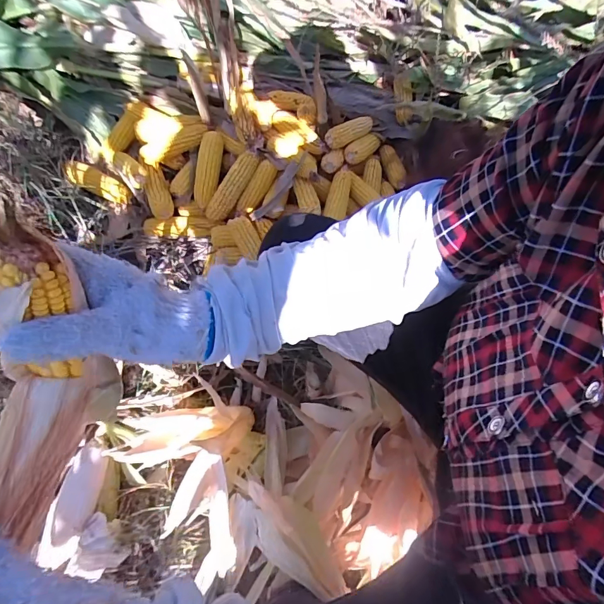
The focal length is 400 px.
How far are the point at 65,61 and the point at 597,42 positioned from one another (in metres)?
1.43

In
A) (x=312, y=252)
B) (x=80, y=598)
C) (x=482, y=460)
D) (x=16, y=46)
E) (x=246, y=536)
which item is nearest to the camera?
(x=80, y=598)

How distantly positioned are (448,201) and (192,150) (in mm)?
832

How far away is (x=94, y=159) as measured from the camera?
1038mm

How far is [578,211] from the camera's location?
0.24m

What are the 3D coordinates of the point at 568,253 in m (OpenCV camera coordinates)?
(0.177, -0.033, 0.251)

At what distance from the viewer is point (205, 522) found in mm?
739

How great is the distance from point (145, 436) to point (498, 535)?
58.5 cm

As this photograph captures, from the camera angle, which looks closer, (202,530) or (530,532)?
(530,532)

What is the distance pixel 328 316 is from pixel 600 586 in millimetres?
266

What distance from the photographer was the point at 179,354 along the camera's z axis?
31.9 centimetres

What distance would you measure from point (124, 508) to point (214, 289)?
572mm

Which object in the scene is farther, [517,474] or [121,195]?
[121,195]

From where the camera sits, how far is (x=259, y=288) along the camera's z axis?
34.7cm

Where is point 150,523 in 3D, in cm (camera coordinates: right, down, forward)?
(-24.8, 36.6, 70.9)

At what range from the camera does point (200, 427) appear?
71.3 cm

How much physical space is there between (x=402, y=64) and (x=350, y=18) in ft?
0.64

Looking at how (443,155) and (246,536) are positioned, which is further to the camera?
(443,155)

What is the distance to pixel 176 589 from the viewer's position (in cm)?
24.1

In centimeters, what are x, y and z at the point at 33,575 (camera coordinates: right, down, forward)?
(-13.8, 14.1, 22.7)

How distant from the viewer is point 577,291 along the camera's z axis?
8.91 inches

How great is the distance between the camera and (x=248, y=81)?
43.69 inches

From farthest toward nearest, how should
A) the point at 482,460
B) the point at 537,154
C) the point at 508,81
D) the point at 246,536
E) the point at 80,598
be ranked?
the point at 508,81
the point at 246,536
the point at 482,460
the point at 537,154
the point at 80,598
